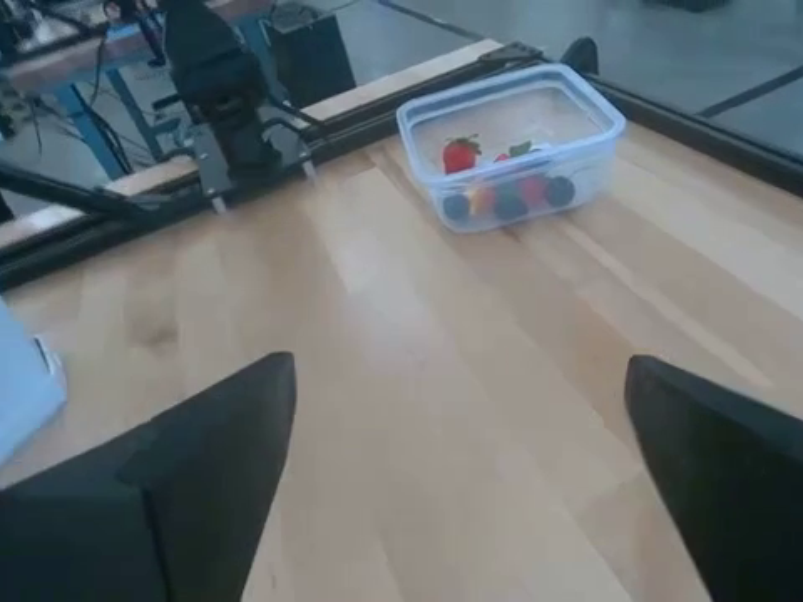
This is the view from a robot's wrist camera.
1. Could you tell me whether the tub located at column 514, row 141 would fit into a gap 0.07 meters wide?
no
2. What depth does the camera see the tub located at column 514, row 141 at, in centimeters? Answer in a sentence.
From where the picture was taken, the tub located at column 514, row 141 is about 54.4 centimeters away.
